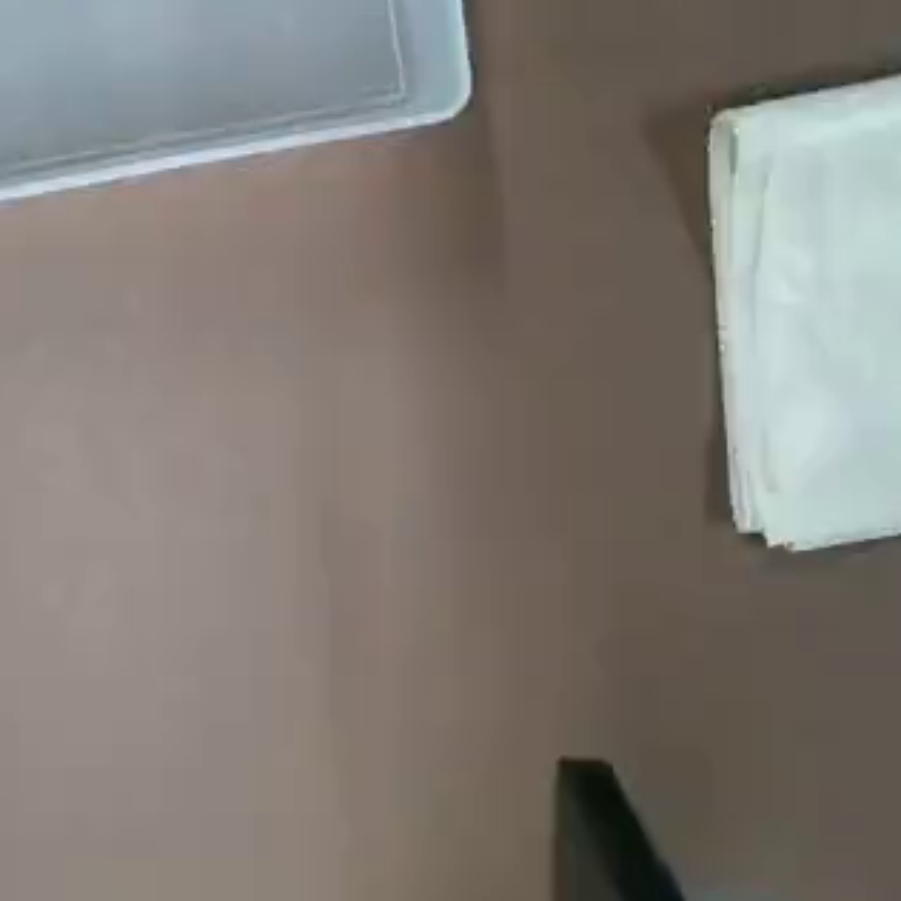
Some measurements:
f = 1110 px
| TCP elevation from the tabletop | 42.1 cm |
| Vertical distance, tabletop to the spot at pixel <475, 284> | 0.0 cm |
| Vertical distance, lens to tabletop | 56.3 cm |
